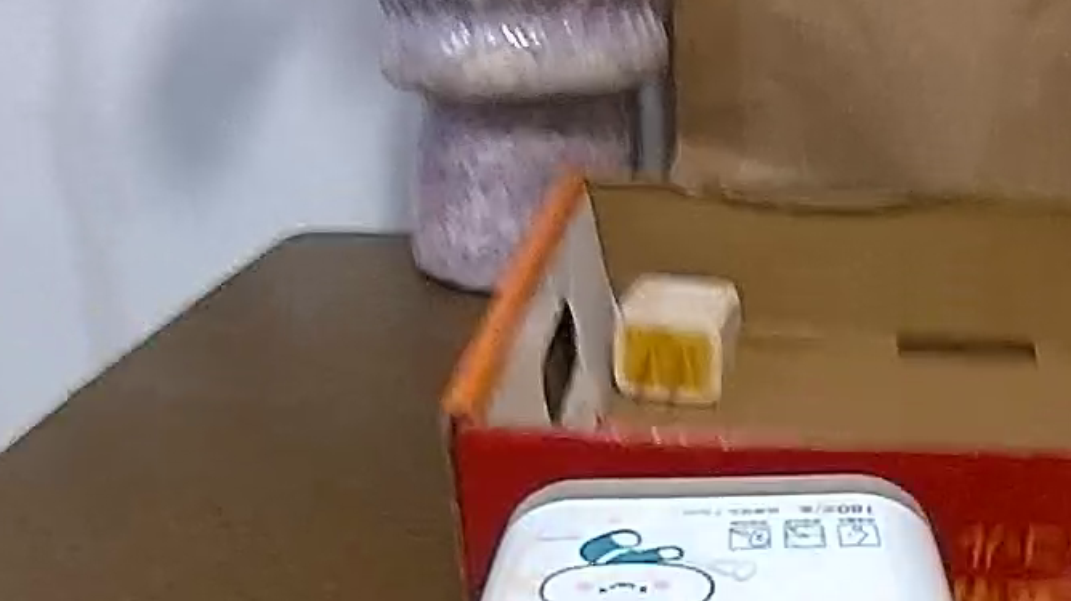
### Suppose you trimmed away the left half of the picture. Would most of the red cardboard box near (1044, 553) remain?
yes

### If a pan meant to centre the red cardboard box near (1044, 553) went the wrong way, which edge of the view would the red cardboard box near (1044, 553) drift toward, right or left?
right

